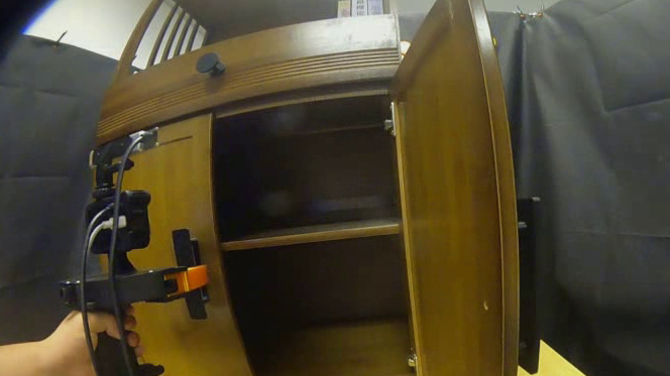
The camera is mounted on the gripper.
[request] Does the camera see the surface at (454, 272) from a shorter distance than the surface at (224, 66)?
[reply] Yes.
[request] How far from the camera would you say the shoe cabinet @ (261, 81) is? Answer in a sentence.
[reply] I'd say 45.8 cm.
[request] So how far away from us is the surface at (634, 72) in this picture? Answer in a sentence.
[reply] It's about 53.0 cm away.
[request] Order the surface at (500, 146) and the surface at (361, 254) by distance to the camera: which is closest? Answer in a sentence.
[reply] That's the surface at (500, 146).
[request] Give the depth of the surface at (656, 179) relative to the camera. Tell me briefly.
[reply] 47.3 cm from the camera.
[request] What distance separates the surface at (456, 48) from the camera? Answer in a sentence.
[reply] That's 19.3 cm.
